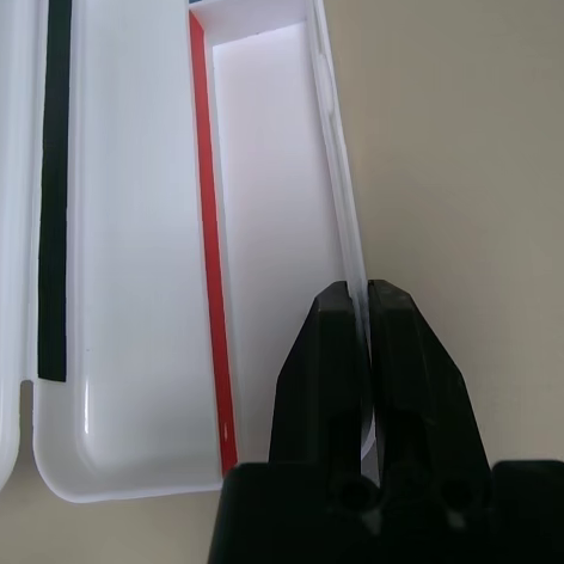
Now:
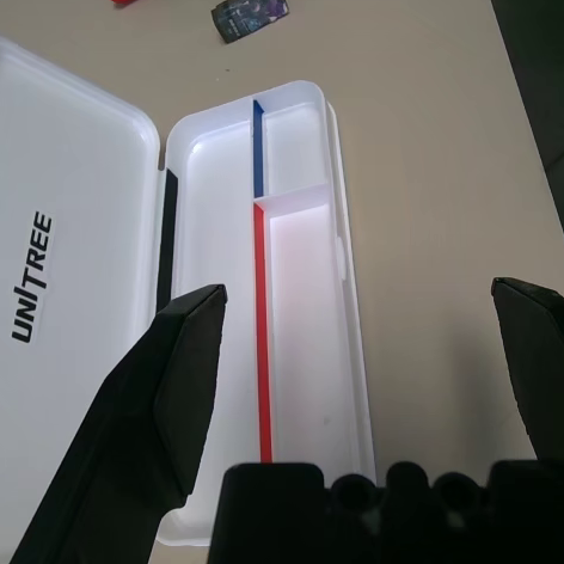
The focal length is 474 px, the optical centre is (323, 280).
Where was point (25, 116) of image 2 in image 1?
out of view
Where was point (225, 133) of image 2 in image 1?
out of view
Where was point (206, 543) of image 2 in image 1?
[129, 498]
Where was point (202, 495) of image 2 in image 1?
[122, 433]
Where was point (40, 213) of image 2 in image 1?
out of view
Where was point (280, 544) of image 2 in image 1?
on the gripper
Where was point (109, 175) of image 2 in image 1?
out of view
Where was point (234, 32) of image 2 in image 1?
out of view
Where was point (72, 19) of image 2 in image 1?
out of view
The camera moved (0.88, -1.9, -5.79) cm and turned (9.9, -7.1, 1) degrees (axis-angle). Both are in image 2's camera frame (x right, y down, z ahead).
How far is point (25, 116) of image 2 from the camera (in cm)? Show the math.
In image 1: out of view, so can't triangulate
Depth ≈ 19.7 cm
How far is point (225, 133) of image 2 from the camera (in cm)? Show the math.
In image 1: out of view, so can't triangulate
Depth ≈ 24.8 cm
